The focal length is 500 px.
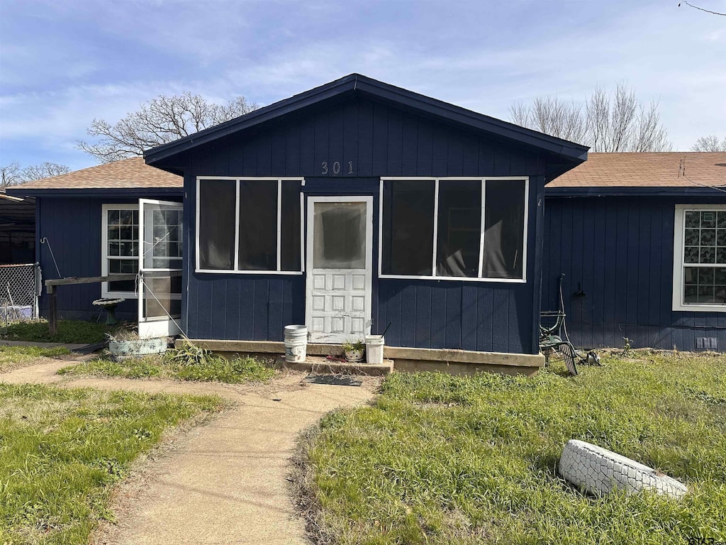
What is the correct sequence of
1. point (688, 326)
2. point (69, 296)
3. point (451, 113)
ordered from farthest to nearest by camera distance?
point (69, 296)
point (688, 326)
point (451, 113)

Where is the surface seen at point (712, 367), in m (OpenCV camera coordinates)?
(4.57, 1.25, 6.58)

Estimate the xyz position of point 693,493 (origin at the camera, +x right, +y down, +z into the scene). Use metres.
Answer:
(1.94, 1.30, 2.95)

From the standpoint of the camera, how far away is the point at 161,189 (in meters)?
8.96

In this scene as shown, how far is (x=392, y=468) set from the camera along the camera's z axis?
131 inches

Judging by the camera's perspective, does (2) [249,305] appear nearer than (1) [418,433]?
No

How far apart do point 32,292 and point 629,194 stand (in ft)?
36.8

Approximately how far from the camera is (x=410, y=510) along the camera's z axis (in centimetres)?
285

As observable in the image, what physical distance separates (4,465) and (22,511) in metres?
0.68

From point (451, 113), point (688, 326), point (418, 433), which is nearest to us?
point (418, 433)

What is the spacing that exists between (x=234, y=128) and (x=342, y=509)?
5.00 m

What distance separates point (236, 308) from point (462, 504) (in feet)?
15.0

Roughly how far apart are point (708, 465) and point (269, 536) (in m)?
2.89

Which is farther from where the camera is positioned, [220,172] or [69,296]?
[69,296]

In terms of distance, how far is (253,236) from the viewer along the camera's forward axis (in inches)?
266

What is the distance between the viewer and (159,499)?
3.08 m

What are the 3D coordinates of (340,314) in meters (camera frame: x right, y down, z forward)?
(-0.29, 0.55, 6.60)

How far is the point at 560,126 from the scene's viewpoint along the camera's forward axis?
92.2 feet

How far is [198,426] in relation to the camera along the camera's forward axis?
14.4 ft

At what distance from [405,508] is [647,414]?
277 centimetres

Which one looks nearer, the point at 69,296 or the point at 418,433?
the point at 418,433

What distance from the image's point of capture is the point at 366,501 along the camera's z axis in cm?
298

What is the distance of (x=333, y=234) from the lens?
6.61m
